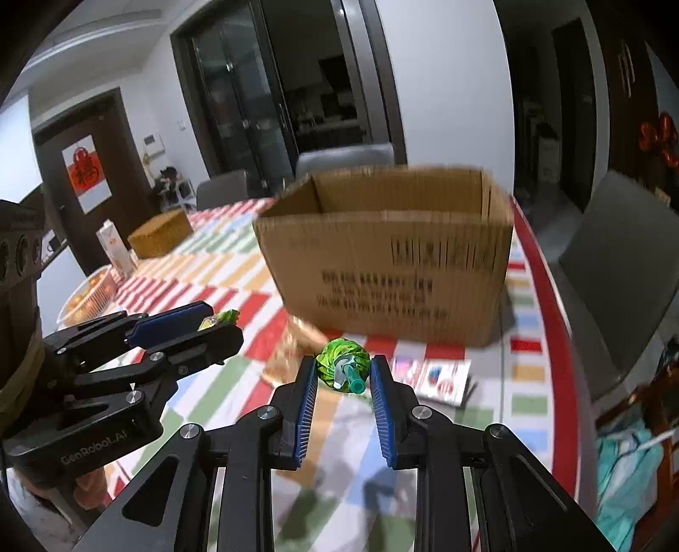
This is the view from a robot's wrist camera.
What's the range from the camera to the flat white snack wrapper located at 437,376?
That's 208 millimetres.
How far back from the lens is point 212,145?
Somewhere near 1693 millimetres.
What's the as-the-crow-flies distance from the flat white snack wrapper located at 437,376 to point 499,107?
Roughly 1345 millimetres.
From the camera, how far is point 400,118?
1108 millimetres, roughly.
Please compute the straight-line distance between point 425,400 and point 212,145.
roughly 2269 millimetres
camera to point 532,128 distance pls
It's 2213 millimetres away.
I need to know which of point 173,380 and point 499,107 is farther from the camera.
Point 499,107 is deeper.
